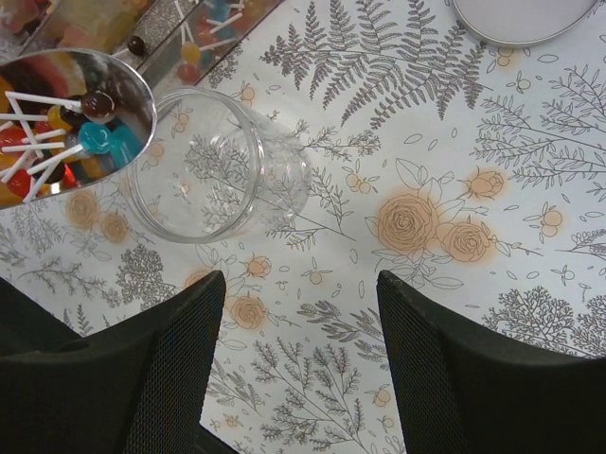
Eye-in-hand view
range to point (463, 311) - 250 mm.
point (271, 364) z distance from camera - 296 mm.
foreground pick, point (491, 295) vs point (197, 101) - Point (197, 101).
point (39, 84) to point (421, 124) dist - 217 mm.
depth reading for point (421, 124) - 249 mm.
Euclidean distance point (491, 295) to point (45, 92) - 277 mm.
